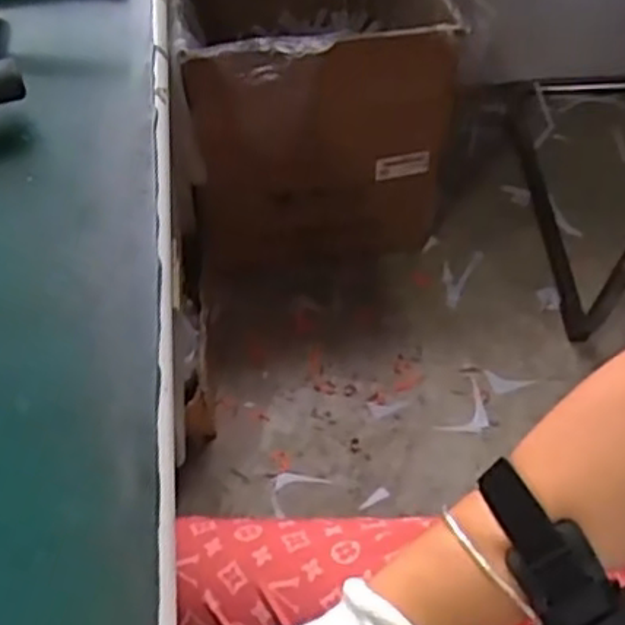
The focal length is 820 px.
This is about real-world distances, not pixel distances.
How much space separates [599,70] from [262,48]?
2.934 ft

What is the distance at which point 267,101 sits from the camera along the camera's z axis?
3.412 ft

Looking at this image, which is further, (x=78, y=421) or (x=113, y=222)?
(x=113, y=222)

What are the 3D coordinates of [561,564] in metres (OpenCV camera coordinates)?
(0.107, 0.108, 0.385)

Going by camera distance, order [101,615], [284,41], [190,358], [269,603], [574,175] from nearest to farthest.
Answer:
[101,615] → [269,603] → [284,41] → [190,358] → [574,175]

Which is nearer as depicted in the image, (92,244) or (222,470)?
(92,244)

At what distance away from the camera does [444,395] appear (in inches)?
49.31

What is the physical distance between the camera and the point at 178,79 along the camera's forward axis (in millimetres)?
983

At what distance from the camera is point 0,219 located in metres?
0.425

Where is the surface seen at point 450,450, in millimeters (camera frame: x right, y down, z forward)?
(186, 185, 1181)

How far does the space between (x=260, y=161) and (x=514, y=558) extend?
0.824 meters

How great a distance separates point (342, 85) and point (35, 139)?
2.164ft

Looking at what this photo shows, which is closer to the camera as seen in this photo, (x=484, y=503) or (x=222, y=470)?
(x=484, y=503)

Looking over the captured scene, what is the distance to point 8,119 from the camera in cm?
47.8

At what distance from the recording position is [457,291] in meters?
1.361

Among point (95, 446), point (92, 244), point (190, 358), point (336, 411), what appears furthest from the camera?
point (336, 411)

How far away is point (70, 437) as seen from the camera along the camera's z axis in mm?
368

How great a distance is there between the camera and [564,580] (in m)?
0.388

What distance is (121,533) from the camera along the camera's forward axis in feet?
1.142

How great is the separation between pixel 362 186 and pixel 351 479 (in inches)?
16.96

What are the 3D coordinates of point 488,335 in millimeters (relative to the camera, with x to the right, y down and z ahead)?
(271, 31, 1323)

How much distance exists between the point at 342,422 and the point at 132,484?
874mm
